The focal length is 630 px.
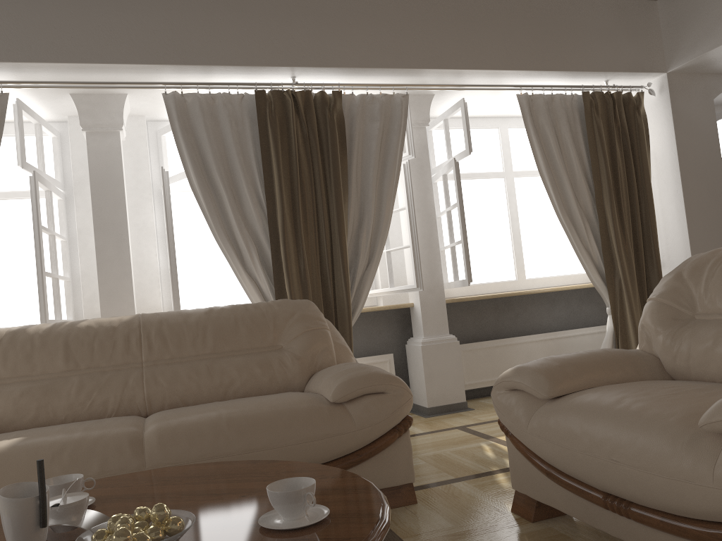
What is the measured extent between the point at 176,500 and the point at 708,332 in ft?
5.63

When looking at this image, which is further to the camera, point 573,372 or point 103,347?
point 103,347

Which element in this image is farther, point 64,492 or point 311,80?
point 311,80

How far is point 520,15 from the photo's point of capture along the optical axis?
4.30m

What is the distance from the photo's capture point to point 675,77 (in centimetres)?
466

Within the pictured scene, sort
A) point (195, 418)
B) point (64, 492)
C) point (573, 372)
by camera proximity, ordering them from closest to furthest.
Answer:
1. point (64, 492)
2. point (573, 372)
3. point (195, 418)

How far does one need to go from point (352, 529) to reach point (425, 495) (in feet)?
4.94

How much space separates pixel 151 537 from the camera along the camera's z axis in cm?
122

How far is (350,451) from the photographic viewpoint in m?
2.47

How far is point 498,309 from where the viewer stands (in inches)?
200

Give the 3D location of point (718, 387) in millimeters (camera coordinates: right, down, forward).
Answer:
(1057, 345, 1847)

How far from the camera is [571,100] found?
458 cm

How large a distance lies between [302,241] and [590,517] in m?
2.34

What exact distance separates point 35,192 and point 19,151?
261 mm

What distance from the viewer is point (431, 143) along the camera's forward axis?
509 cm

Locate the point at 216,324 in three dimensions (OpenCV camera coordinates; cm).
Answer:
(-69, 26, 299)

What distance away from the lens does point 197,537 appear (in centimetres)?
127

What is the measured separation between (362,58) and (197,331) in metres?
2.05

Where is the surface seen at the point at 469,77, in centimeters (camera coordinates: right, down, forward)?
(75, -133, 429)

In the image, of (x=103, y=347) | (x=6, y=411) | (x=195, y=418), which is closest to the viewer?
(x=195, y=418)

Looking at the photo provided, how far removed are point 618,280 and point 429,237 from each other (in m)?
1.38

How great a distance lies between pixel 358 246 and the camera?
157 inches

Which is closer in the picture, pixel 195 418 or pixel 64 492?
pixel 64 492
